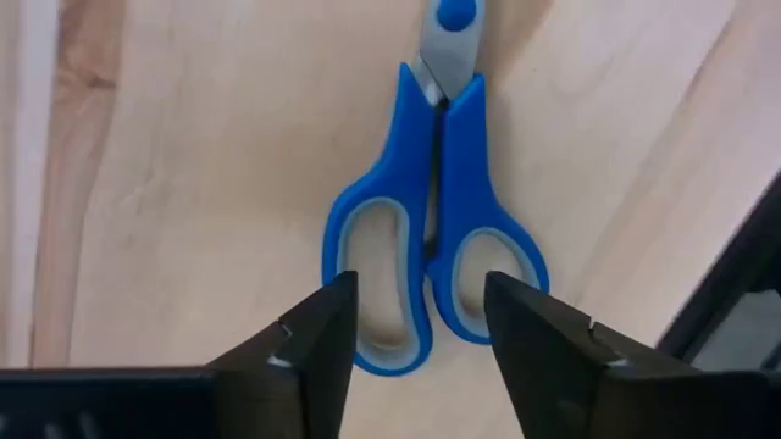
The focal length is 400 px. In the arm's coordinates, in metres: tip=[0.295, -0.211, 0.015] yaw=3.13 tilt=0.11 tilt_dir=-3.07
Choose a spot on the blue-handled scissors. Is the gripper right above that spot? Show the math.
Blue-handled scissors: at (459, 183)
Where the gripper would land: (419, 264)
Offset right in the picture ≈ 0.011 m
Offset up in the picture ≈ 0.027 m
Picture right, in the arm's axes = (cos(yaw), sin(yaw)) = (cos(3.13), sin(3.13)) = (-1.000, 0.012)
Picture up, in the arm's axes = (-sin(yaw), cos(yaw)) = (-0.012, -1.000)
Move = offset right × picture right + offset up × picture up = 0.011 × (-1.000, 0.012) + 0.027 × (-0.012, -1.000) = (-0.011, -0.027) m
New position = tip + move = (0.295, -0.211) + (-0.011, -0.027) = (0.284, -0.238) m
Distance to move = √((-0.011)² + (-0.027)²) = 0.029 m
Lined up (within 0.02 m)? 0.029 ≥ 0.02, so no
